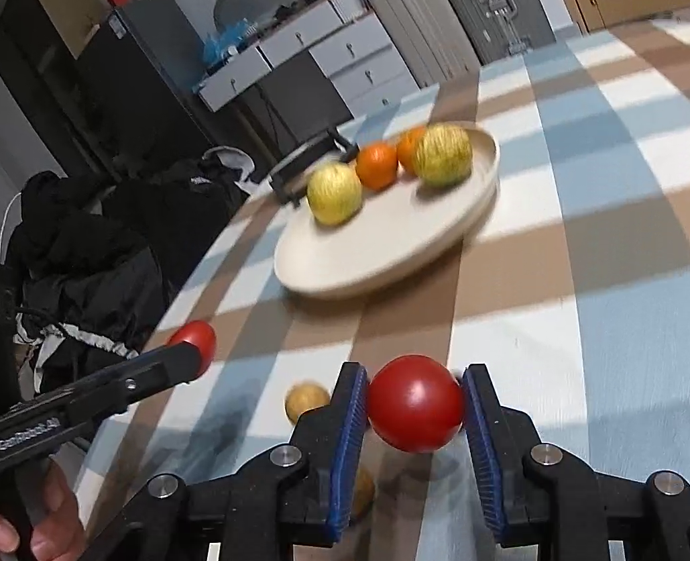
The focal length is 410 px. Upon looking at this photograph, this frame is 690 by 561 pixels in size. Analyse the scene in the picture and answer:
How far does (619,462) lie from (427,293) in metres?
0.147

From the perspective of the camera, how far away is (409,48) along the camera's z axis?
1540 millimetres

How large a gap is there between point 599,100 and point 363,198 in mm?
233

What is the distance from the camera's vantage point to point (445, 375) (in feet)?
0.397

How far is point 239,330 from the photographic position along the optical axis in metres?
0.345

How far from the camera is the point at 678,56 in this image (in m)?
0.258

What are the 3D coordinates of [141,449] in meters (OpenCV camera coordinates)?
(-0.184, 0.144, 0.308)

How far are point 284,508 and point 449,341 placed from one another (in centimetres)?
14.7

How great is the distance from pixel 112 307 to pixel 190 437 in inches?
21.41

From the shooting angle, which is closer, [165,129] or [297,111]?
[165,129]

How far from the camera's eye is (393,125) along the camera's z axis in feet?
1.676

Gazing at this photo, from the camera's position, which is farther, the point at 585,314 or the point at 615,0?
the point at 615,0

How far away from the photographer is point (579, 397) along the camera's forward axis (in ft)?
0.452

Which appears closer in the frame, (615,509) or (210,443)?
(615,509)

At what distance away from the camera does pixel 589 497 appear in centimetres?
5.9

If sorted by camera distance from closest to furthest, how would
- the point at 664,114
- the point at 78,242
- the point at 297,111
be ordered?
1. the point at 664,114
2. the point at 78,242
3. the point at 297,111

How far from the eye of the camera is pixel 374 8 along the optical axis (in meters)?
1.450

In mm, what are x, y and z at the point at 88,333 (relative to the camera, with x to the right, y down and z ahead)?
(-508, 102, 689)

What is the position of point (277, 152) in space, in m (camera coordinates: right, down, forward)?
(-0.415, -0.752, 2.354)

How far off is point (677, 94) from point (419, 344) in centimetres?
28.9

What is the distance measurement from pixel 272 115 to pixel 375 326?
2282 mm

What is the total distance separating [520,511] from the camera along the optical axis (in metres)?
0.062

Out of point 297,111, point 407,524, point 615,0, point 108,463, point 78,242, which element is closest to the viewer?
point 407,524
